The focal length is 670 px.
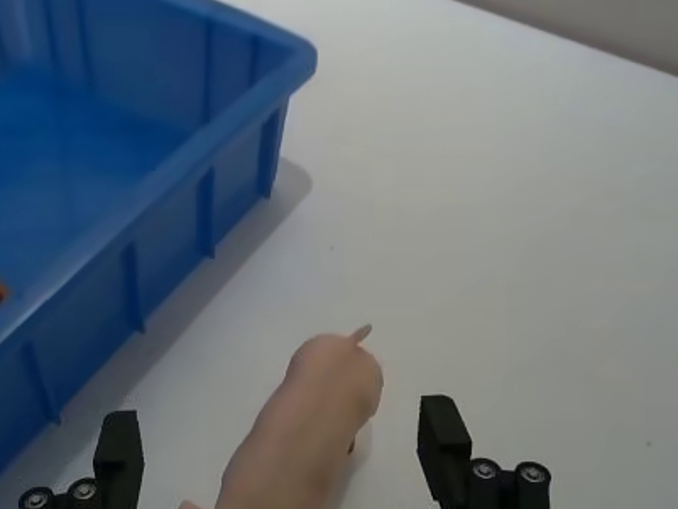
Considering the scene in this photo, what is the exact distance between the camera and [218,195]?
259 millimetres

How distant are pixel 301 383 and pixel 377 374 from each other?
0.027m

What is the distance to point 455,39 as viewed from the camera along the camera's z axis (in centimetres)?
44.9

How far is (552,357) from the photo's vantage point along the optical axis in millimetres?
278

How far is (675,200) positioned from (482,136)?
0.102m

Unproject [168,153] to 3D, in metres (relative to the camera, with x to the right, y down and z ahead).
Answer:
(-0.083, -0.049, 0.316)

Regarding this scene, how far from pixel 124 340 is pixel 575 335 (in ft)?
0.601

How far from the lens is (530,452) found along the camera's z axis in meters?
0.246

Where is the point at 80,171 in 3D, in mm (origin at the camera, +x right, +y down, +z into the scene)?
(-120, -39, 298)

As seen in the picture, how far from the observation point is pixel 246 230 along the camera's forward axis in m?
0.296

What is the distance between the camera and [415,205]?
32.7 cm

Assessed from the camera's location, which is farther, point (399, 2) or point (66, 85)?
point (399, 2)

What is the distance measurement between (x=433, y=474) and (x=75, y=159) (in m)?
0.224

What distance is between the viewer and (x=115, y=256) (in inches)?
8.00

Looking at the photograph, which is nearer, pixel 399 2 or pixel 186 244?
pixel 186 244

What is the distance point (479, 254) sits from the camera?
0.312 metres

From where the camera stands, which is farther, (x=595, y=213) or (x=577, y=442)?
(x=595, y=213)
